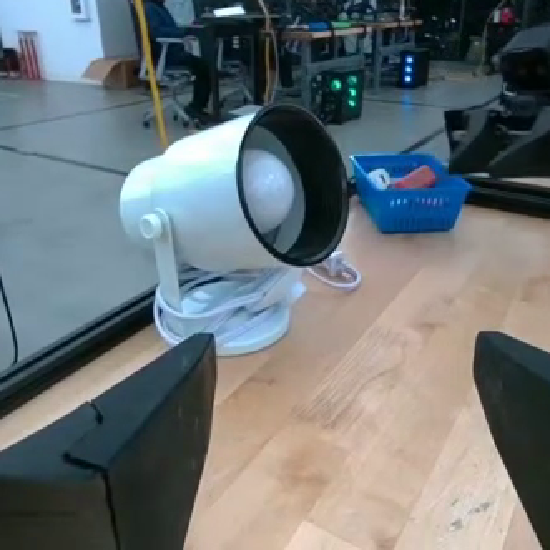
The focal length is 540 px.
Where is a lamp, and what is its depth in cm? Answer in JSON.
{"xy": [235, 201], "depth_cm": 32.0}
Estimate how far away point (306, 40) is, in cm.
455.4
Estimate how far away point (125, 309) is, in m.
0.441
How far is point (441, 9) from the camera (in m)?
4.863
